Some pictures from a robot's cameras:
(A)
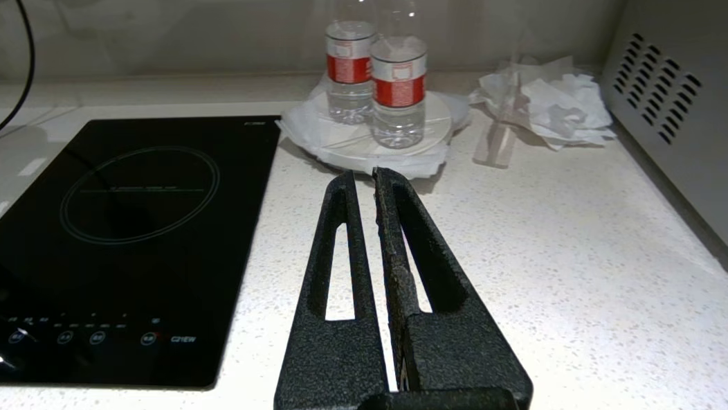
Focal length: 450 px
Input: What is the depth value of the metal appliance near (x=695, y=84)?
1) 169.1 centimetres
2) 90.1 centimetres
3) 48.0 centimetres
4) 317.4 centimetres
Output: 3
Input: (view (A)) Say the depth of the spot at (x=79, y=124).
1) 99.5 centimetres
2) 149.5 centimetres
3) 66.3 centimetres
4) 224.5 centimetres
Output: 3
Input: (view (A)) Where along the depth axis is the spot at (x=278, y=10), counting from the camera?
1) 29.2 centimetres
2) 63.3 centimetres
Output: 2
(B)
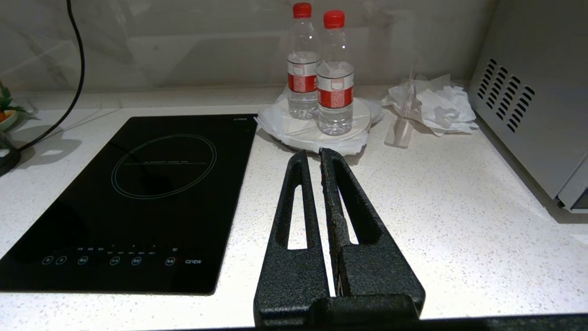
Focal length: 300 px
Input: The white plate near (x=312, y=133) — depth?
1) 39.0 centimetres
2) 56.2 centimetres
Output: 2
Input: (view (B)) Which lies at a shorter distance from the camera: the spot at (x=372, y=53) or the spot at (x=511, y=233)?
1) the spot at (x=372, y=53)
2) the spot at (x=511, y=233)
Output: 2
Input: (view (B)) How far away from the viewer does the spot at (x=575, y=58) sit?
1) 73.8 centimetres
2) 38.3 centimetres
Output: 2
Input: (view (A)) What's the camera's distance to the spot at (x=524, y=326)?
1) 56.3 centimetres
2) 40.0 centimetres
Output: 2
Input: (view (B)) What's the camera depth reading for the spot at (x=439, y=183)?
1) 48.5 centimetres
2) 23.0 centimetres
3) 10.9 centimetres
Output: 1
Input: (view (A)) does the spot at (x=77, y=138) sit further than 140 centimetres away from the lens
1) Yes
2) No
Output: 2
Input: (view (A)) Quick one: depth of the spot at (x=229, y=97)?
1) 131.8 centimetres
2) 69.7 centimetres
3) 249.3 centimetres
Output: 2
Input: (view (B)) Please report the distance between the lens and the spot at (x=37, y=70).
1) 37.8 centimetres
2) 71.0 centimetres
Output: 2
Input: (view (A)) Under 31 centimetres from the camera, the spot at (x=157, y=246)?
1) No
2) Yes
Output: 1
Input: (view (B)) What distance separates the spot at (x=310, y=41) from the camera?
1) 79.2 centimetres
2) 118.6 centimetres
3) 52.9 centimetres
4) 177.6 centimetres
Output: 3
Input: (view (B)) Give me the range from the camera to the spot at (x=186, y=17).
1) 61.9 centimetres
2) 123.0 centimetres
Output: 1
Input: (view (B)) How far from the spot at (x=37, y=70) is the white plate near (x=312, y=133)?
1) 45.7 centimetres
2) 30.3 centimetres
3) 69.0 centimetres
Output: 3
